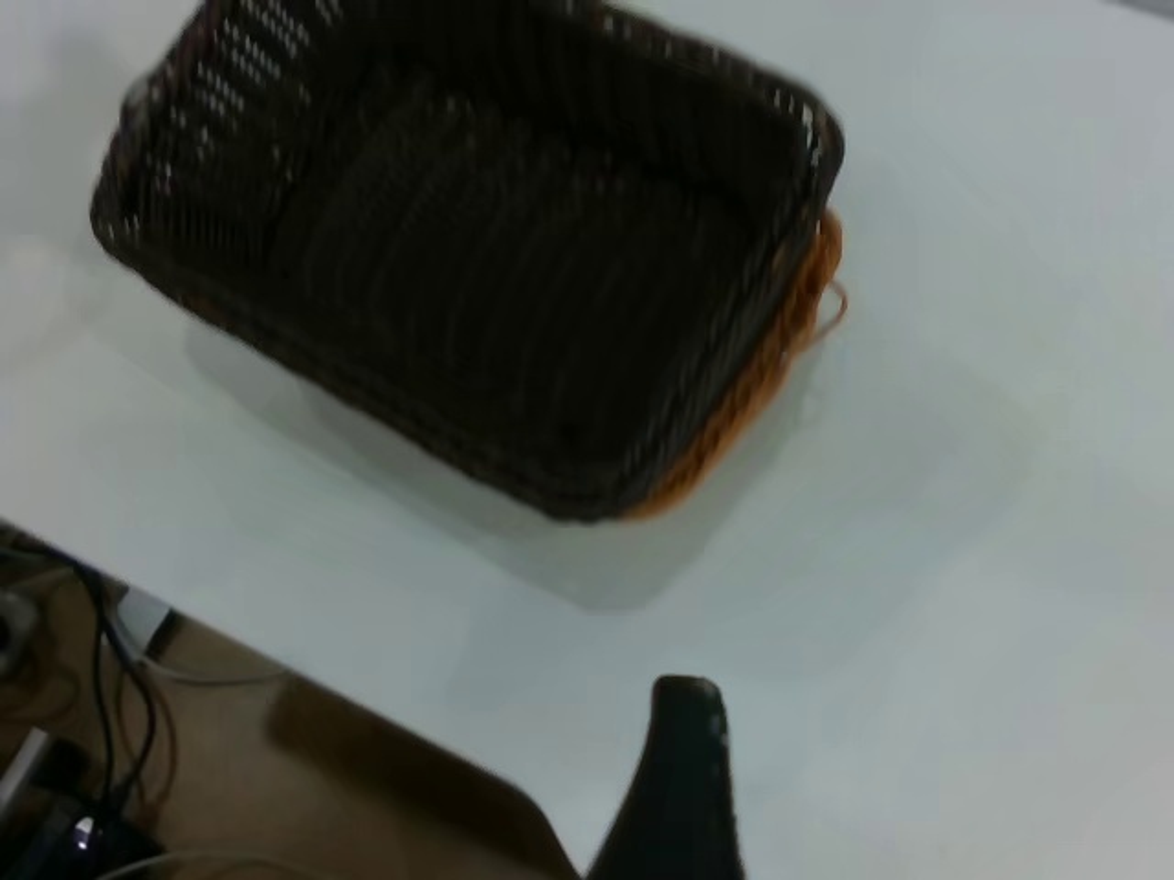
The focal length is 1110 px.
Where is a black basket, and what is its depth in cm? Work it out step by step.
Position in the image: (477, 239)
Opposite edges: (167, 53), (795, 359)
Span in the image = √((795 − 167)² + (359 − 53)²) = 699 px
True span ≈ 32.6 cm
Distance = focal length × true span / span in the image = 1110 × 32.6 / 699 = 51.8 cm
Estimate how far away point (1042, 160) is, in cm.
62.5
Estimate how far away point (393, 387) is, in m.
0.454
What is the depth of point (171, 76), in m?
0.525
